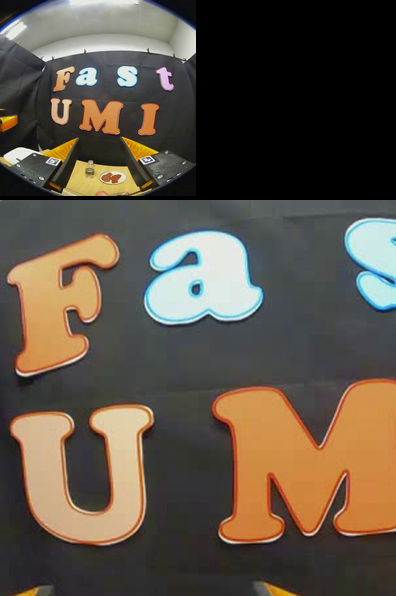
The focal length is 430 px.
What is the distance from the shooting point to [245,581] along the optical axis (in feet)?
2.362

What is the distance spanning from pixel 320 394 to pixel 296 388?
4.5 centimetres

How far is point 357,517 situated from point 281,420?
0.801 feet

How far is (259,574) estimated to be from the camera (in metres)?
0.715

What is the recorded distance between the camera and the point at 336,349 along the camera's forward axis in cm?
75.1

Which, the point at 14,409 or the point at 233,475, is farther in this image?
the point at 14,409

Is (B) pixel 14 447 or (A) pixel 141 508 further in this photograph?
(B) pixel 14 447

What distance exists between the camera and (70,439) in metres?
0.836

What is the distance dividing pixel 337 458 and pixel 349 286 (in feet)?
1.236

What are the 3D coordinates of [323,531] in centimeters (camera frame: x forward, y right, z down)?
(70.5, 23.2, 26.7)

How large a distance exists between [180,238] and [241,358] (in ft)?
1.107

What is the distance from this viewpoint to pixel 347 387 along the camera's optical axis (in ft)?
2.405

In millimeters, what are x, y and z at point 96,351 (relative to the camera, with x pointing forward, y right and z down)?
(852, -209, -111)

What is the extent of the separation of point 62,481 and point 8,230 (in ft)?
2.525

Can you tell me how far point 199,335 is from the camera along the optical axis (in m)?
0.809

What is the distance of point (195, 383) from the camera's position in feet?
2.595

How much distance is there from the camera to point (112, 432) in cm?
81.0

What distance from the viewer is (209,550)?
2.437 feet

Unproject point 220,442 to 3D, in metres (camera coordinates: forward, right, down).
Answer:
(0.763, 0.042, 0.092)

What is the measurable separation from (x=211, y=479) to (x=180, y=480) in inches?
2.28

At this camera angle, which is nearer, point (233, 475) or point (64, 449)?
point (233, 475)
